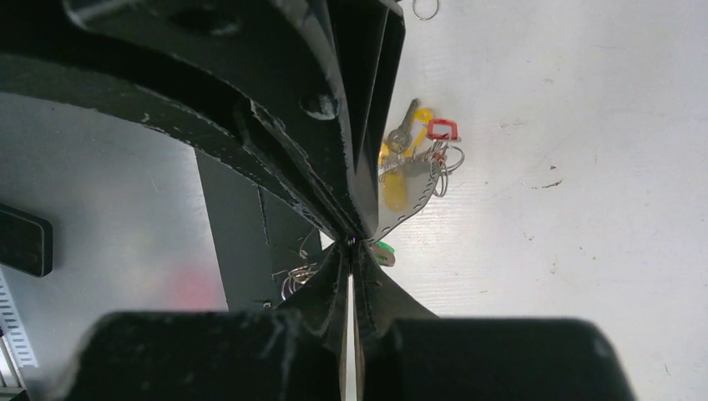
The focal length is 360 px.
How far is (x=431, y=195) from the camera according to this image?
356mm

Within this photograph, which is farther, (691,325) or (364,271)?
(691,325)

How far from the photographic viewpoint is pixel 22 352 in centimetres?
52.2

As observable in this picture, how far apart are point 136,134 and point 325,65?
0.413m

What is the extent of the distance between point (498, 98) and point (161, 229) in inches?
15.42

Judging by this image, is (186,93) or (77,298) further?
(77,298)

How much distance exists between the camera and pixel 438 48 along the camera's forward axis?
320 millimetres

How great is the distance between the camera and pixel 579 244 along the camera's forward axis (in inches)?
13.53

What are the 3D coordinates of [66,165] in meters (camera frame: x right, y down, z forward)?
(-0.342, -0.045, 0.423)

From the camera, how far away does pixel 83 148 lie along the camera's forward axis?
41.3 cm

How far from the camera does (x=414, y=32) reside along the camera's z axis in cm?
32.0

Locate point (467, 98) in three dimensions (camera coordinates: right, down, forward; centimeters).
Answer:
(10.2, -9.5, 32.7)

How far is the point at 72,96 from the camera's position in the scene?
0.199 feet

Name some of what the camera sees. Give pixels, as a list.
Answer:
- small loose ring (426, 8)

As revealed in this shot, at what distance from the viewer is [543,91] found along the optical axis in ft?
1.032

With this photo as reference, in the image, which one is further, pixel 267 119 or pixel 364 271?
pixel 364 271

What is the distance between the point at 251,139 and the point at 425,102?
0.912 ft

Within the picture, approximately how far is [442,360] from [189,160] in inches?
16.21
